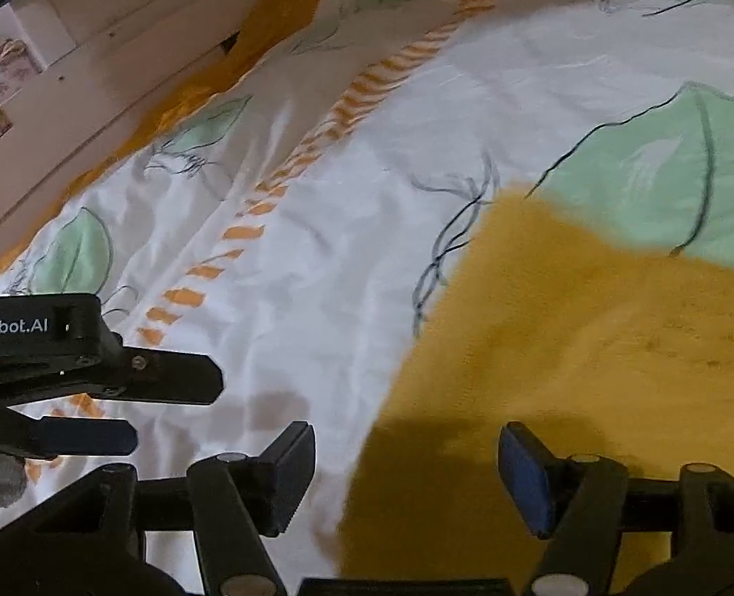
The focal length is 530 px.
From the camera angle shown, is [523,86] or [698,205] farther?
[523,86]

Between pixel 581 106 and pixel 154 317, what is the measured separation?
41.2 cm

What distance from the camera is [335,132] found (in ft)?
1.919

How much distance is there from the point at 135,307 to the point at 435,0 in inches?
28.20

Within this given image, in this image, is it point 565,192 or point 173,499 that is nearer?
point 173,499

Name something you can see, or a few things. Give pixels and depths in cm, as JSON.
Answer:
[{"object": "yellow garment", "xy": [648, 385], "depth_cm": 15.9}]

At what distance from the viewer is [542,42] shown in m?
0.526

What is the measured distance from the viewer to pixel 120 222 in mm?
568

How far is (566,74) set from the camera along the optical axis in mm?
436

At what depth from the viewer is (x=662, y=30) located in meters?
0.416

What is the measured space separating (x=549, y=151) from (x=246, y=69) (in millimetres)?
695

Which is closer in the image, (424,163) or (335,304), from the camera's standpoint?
(335,304)

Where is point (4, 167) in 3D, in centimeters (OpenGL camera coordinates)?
(-58.5, 21.0, -68.6)

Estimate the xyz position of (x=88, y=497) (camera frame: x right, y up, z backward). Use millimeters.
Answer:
(-49, -34, -78)

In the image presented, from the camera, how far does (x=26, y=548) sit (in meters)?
0.057

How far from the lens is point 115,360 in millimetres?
135

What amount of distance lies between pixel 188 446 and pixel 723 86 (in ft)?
1.456

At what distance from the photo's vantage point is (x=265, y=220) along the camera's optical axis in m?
0.493
